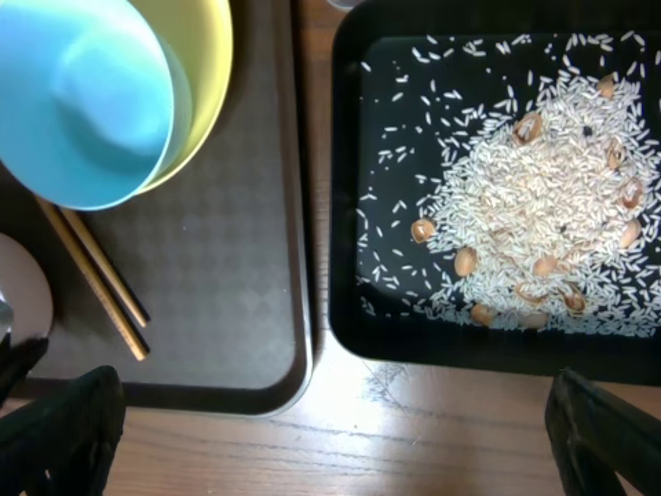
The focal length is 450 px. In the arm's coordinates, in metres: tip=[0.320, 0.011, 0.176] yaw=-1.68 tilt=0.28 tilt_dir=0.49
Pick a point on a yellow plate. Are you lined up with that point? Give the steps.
Yellow plate: pixel (190, 22)
Spot straight below the gripper: (379, 244)
Error right in the picture ≈ -0.115 m
Error up in the picture ≈ 0.130 m
Picture right, in the arm's axes = (cos(yaw), sin(yaw)) = (cos(-1.68), sin(-1.68)) = (-0.109, -0.994)
Picture up, in the arm's axes = (-sin(yaw), cos(yaw)) = (0.994, -0.109)
Move = error right · picture right + error up · picture up = -0.115 · (-0.109, -0.994) + 0.130 · (0.994, -0.109) = (0.142, 0.100) m
New position = tip + move = (0.320, 0.011) + (0.142, 0.100) = (0.462, 0.111) m
Distance to move = √(0.142² + 0.100²) = 0.174 m
Lined up (within 0.02 m)? 0.174 ≥ 0.02, so no
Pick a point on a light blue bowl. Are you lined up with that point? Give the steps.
Light blue bowl: pixel (75, 90)
Spot straight below the gripper: (379, 244)
Error right in the picture ≈ -0.193 m
Error up in the picture ≈ 0.093 m
Picture right, in the arm's axes = (cos(yaw), sin(yaw)) = (cos(-1.68), sin(-1.68)) = (-0.109, -0.994)
Picture up, in the arm's axes = (-sin(yaw), cos(yaw)) = (0.994, -0.109)
Move = error right · picture right + error up · picture up = -0.193 · (-0.109, -0.994) + 0.093 · (0.994, -0.109) = (0.113, 0.182) m
New position = tip + move = (0.320, 0.011) + (0.113, 0.182) = (0.433, 0.193) m
Distance to move = √(0.113² + 0.182²) = 0.214 m
Lined up (within 0.02 m)? 0.214 ≥ 0.02, so no
